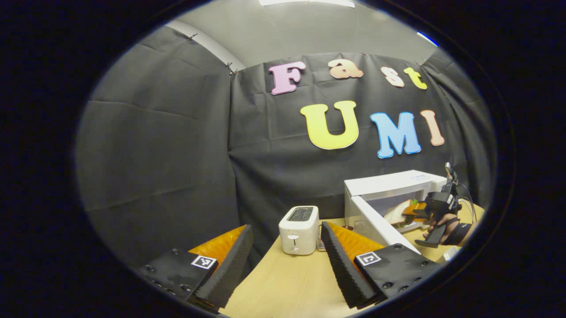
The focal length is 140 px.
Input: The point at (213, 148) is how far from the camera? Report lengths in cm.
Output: Around 73.9 cm.
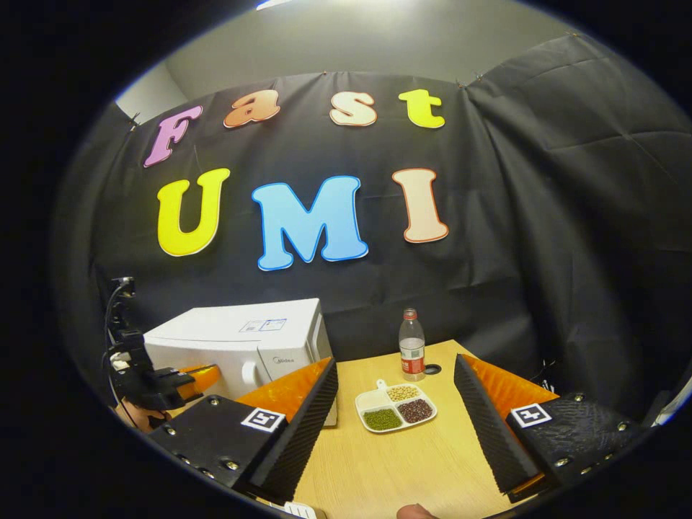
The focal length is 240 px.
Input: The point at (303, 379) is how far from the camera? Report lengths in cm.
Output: Around 11.8 cm.
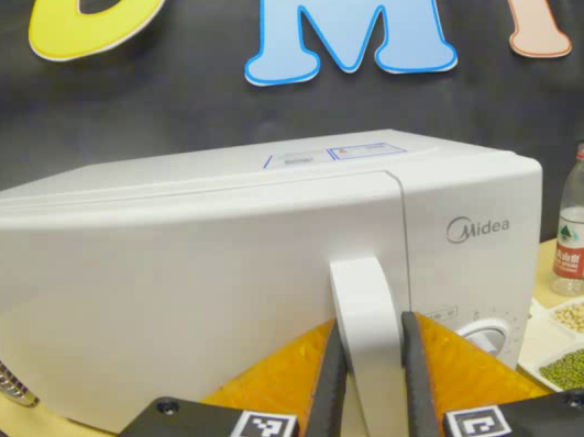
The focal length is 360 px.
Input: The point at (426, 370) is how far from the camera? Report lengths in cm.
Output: Around 10.1 cm.
